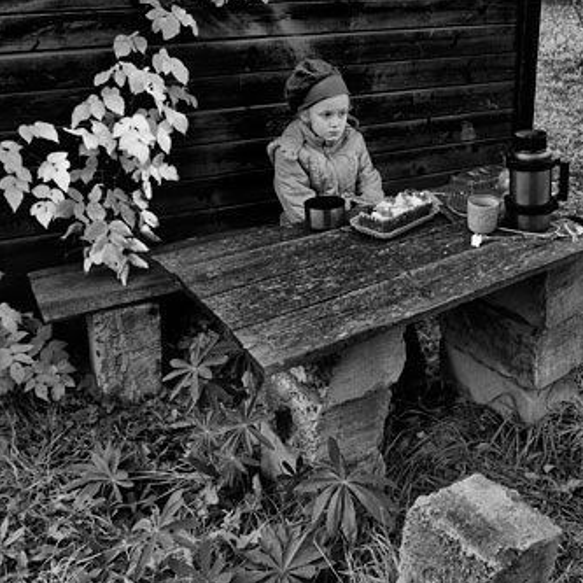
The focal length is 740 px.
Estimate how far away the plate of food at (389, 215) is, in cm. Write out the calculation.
Opposite edges: (355, 232), (438, 199)
Actual size ≈ 38.4 cm
Apparent size = √((438 - 355)² + (232 - 199)²) = 89 px
Distance = focal length · actual size / apparent size = 740 · 38.4 / 89 = 319.3 cm
